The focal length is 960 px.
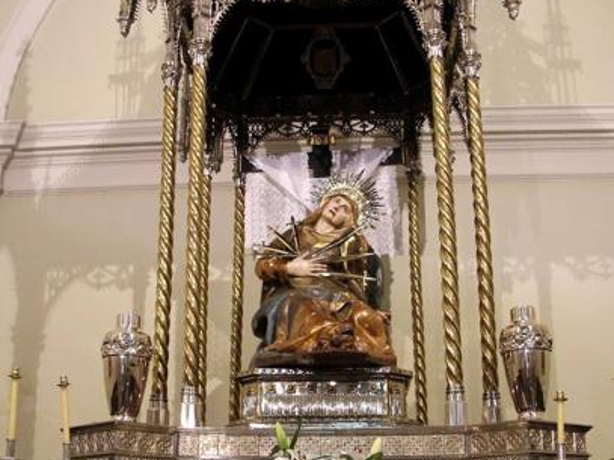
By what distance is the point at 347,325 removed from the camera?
5.99 metres

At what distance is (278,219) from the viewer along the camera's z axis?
7.65m

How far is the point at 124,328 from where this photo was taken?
5.53 m

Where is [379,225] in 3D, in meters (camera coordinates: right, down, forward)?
(0.58, -0.04, 7.68)

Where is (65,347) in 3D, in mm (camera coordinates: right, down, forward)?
(-2040, 995, 8062)

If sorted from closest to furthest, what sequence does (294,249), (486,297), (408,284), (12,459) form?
(12,459), (486,297), (294,249), (408,284)

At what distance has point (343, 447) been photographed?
5117mm

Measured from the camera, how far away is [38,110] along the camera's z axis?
8.73 meters

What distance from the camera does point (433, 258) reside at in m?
7.96

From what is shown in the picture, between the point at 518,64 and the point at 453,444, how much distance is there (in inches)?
178

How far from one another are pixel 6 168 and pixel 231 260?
7.31 ft

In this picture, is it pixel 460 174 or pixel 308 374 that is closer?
pixel 308 374

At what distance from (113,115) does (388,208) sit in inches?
107

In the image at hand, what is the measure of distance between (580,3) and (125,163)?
4321 mm

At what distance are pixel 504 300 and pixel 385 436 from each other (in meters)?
3.12

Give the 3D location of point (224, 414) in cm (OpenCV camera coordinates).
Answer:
(-67, 149, 771)

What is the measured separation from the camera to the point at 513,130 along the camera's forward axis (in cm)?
816

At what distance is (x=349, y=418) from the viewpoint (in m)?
5.70

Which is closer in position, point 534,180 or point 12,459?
point 12,459

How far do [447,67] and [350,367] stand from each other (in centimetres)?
252

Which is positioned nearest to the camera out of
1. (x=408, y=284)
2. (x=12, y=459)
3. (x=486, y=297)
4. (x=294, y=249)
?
(x=12, y=459)

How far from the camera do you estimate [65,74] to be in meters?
8.81

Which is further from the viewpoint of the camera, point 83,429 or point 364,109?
point 364,109
